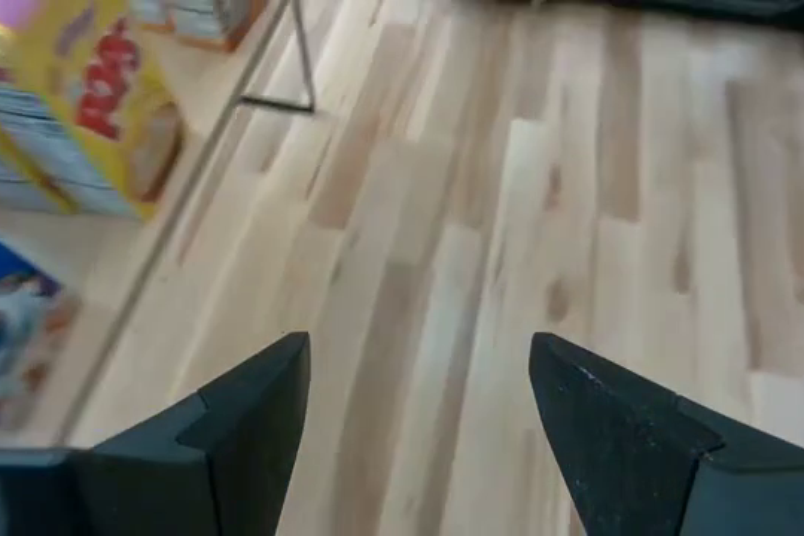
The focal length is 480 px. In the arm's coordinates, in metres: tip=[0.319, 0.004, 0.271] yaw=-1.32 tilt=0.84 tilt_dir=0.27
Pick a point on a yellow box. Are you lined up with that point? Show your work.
Yellow box: pixel (46, 58)
Spot straight below the gripper: (406, 476)
Error right in the picture ~ -0.146 m
Error up in the picture ~ 0.131 m
Picture right, in the arm's axes = (cos(yaw), sin(yaw)) = (cos(-1.32), sin(-1.32)) = (0.248, -0.969)
Picture up, in the arm's axes = (-sin(yaw), cos(yaw)) = (0.969, 0.248)
Move = error right * picture right + error up * picture up = -0.146 * (0.248, -0.969) + 0.131 * (0.969, 0.248) = (0.091, 0.174) m
Goal = tip + move = (0.319, 0.004) + (0.091, 0.174) = (0.410, 0.178) m
Distance to move = sqrt(0.091**2 + 0.174**2) = 0.196 m
Lined up (within 0.02 m)? 0.196 >= 0.02, so no
